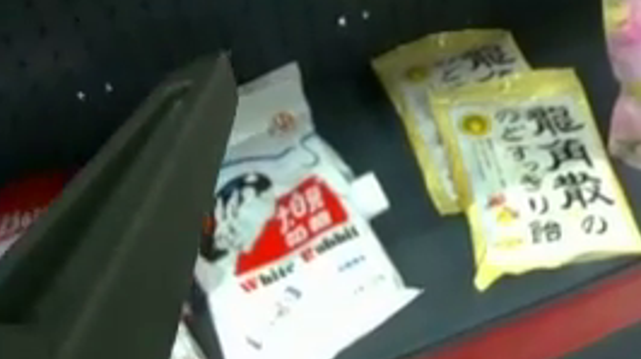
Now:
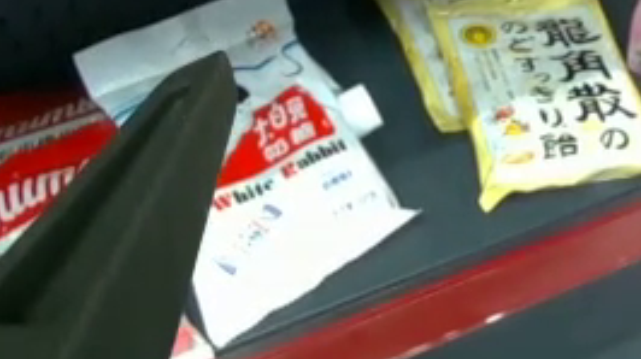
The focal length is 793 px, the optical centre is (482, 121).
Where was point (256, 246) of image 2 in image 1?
[279, 325]
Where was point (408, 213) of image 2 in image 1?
[412, 292]
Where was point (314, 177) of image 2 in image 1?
[330, 261]
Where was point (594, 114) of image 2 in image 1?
[576, 201]
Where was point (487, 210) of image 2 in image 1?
[482, 290]
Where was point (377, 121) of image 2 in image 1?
[384, 205]
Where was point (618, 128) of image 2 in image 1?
[597, 215]
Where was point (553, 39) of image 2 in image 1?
[541, 128]
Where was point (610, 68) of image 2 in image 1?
[592, 157]
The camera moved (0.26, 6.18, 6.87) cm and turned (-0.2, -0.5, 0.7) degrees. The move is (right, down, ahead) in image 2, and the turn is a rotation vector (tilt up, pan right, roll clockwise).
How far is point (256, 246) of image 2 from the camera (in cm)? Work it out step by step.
Same point in image 1: (279, 325)
Lens distortion: small
Without the rotation = (279, 325) rotated by (0.2, 0.5, -0.7) degrees = (289, 324)
Parallax in y = 324 - 246 = 78 px
Pixels from centre = 324 - 121 = 203 px
Depth = (focal length × move down - pixels from centre × move ahead) / parallax = (793 × 6.18 - 203 × 6.87) / 78 = (4900.74 - 1394.61) / 78 = 3506.13 / 78 = 45.0 cm
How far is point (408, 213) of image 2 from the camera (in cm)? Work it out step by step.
Same point in image 1: (412, 292)
Lens distortion: small
Without the rotation = (412, 292) rotated by (0.2, 0.5, -0.7) degrees = (421, 290)
Parallax in y = 290 - 213 = 77 px
Pixels from centre = 290 - 121 = 169 px
Depth = (focal length × move down - pixels from centre × move ahead) / parallax = (793 × 6.18 - 169 × 6.87) / 77 = (4900.74 - 1161.03) / 77 = 3739.71 / 77 = 48.6 cm
